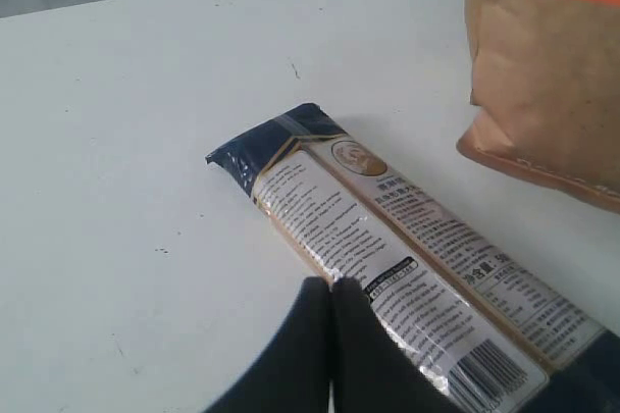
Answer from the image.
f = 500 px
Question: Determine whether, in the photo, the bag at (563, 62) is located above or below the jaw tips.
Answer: above

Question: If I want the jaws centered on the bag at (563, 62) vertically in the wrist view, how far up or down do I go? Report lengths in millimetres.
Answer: up by 38

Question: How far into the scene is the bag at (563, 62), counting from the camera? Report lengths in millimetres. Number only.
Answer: 251

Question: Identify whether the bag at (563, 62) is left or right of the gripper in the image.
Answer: right

